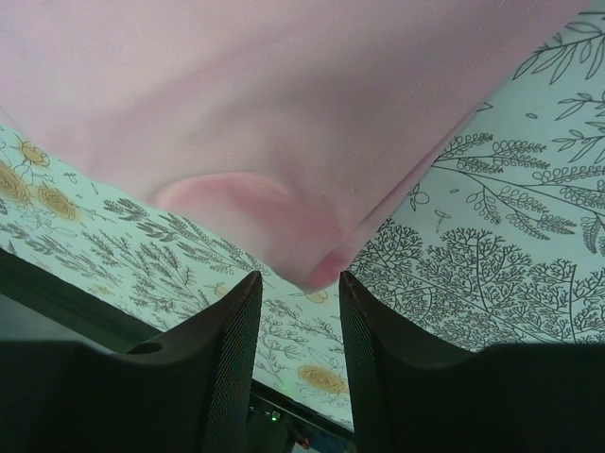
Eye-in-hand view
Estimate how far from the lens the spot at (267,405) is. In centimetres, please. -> 33.7 centimetres
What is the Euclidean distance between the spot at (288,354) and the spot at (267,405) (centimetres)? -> 9.7 centimetres
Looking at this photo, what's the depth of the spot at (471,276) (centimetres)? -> 16.1 centimetres
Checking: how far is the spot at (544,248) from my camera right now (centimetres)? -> 13.9 centimetres
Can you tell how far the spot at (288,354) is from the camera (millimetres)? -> 271 millimetres
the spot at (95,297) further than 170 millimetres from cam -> Yes
